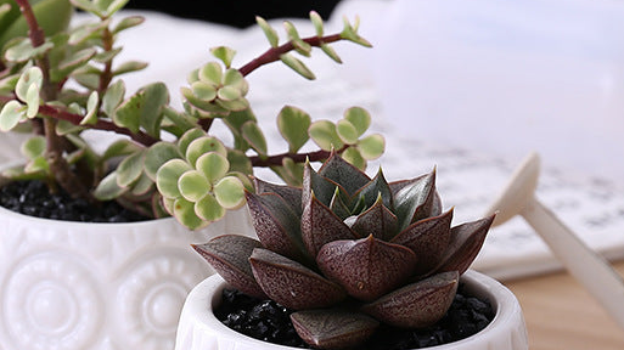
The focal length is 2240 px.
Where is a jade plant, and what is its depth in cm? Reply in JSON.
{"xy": [118, 114], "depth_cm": 54.9}
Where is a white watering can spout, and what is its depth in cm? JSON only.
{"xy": [574, 253], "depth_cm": 60.0}
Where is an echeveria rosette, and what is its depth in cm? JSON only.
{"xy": [350, 254], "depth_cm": 47.1}
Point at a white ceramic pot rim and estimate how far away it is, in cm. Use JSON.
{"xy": [470, 278], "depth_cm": 51.4}
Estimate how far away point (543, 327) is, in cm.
66.8
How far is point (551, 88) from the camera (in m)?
0.807
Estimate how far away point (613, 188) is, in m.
0.797
